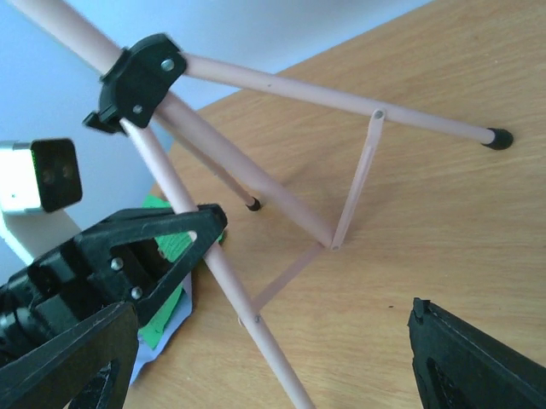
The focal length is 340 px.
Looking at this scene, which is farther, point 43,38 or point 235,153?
point 43,38

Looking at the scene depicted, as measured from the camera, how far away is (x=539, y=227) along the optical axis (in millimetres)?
267

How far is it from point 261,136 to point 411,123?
14.64 inches

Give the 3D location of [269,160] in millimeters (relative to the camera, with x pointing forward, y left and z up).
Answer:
(555, 3, 68)

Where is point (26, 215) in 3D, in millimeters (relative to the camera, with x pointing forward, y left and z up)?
(191, 140, -8)

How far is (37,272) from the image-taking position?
0.180 m

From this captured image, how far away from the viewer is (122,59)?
0.613ft

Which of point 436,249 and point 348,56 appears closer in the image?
point 436,249

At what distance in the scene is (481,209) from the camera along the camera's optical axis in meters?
0.302

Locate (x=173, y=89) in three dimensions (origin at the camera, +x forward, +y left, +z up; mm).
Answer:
(835, 243, 280)

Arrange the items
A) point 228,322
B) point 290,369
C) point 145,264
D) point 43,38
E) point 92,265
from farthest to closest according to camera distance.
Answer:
point 43,38
point 228,322
point 290,369
point 145,264
point 92,265

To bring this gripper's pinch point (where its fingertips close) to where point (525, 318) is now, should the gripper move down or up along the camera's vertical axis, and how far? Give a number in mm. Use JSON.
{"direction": "down", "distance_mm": 52}

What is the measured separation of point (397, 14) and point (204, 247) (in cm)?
51.5

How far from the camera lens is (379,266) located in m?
0.339

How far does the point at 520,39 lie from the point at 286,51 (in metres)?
0.388

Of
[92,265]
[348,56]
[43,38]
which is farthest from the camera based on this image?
[43,38]

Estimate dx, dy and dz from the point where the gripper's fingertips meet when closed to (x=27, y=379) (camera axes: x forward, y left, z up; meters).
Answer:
(-0.040, 0.041, 0.004)

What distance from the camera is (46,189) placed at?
0.191 metres

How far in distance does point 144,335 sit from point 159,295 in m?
0.363

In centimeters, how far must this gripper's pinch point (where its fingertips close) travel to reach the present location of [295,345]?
28.6

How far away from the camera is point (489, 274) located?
0.273 m

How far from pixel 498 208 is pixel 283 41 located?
485mm

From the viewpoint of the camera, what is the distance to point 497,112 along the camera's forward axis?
0.338 metres

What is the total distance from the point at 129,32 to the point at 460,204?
2.358ft

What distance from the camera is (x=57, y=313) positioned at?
0.179 meters

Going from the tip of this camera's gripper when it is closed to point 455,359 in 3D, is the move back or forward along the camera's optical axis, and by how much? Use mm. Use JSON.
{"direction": "back", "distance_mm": 24}

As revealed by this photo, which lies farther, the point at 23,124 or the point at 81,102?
the point at 81,102
